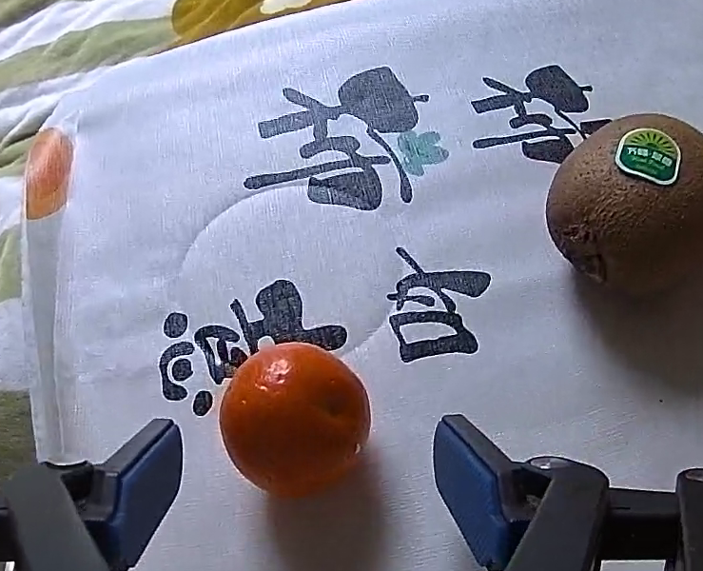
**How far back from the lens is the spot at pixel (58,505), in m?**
Depth: 0.087 meters.

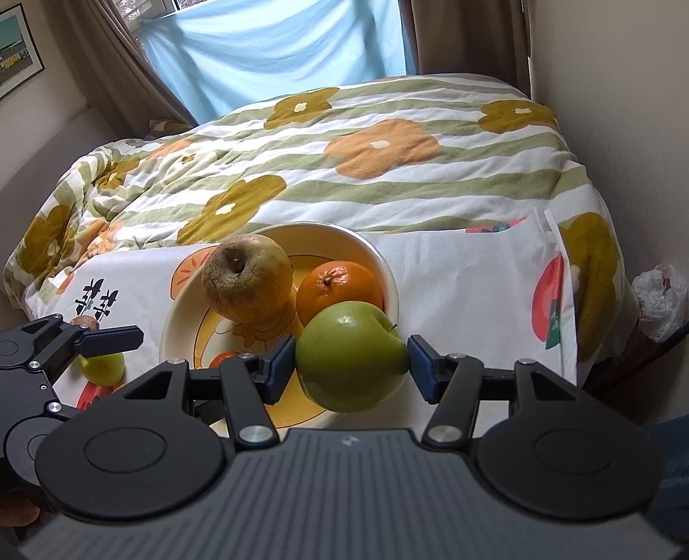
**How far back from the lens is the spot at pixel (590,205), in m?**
Depth: 0.435 meters.

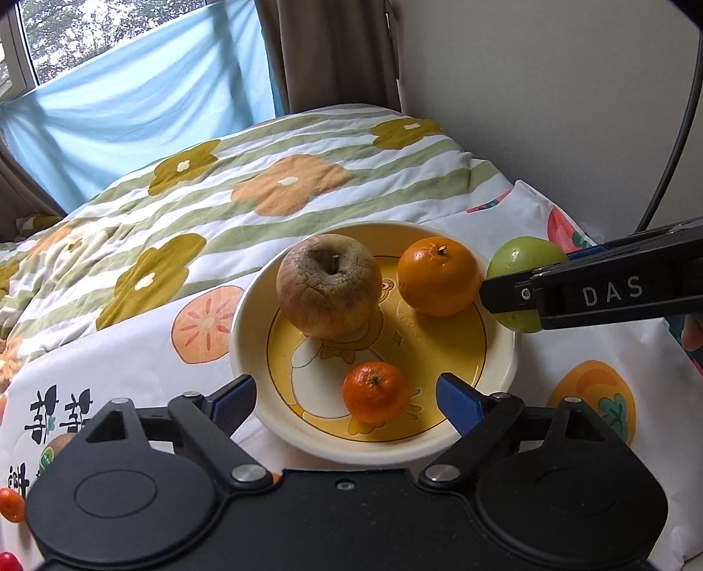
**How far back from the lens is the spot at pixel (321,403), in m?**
Depth: 0.208 meters.

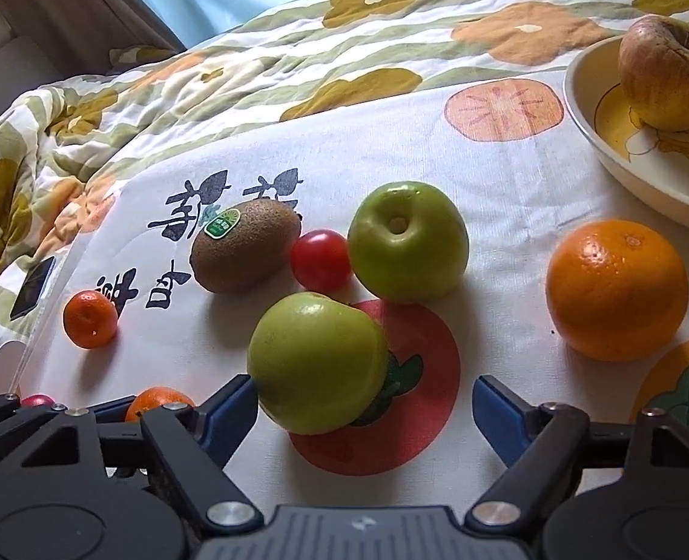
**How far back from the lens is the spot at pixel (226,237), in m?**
Depth: 0.223 meters.

